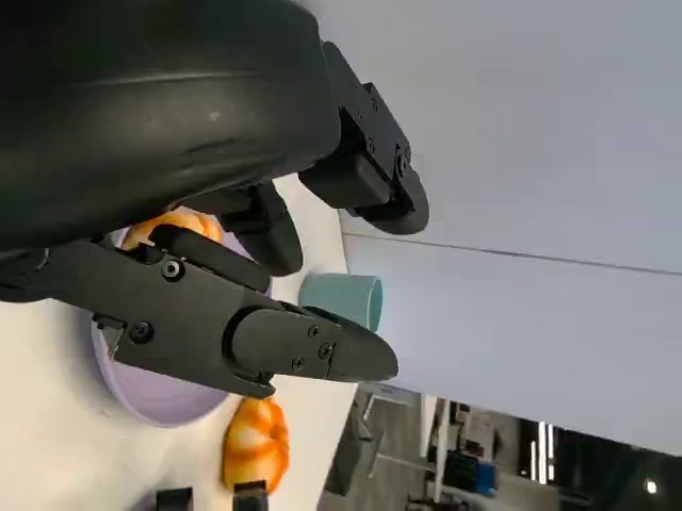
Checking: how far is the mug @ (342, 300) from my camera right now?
21.1 inches
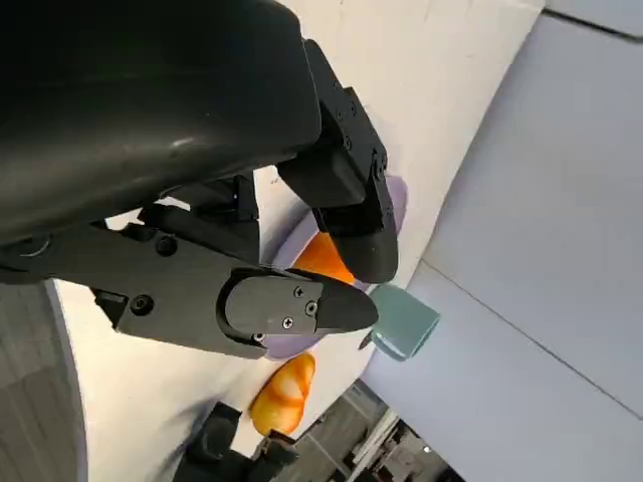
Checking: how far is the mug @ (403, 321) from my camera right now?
22.1 inches
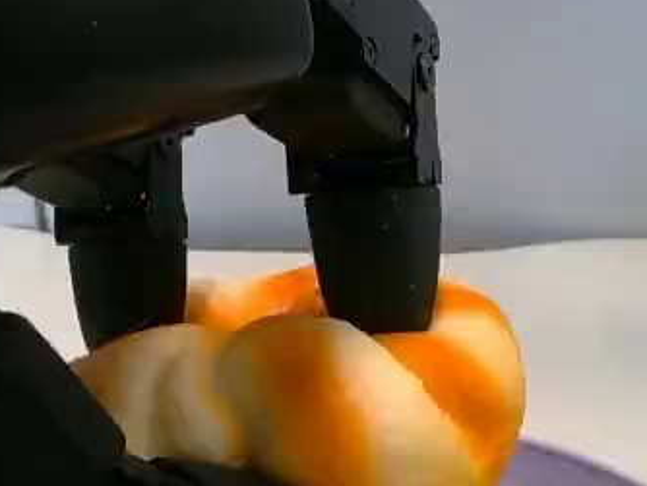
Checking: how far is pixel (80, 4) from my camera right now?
2.5 inches
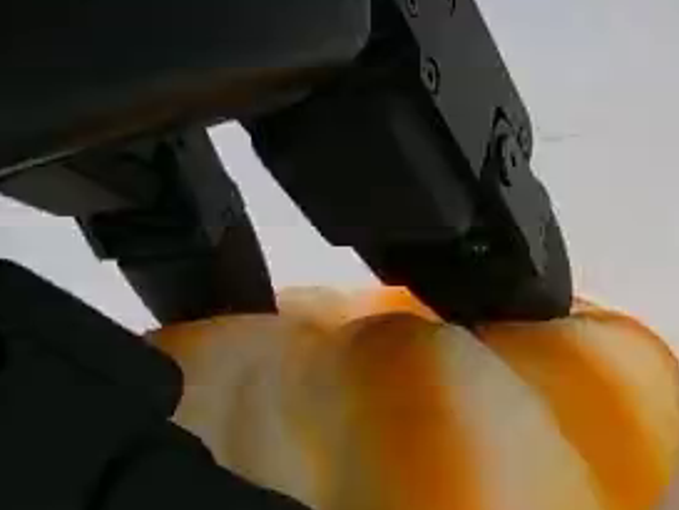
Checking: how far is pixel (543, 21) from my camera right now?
14.5 inches
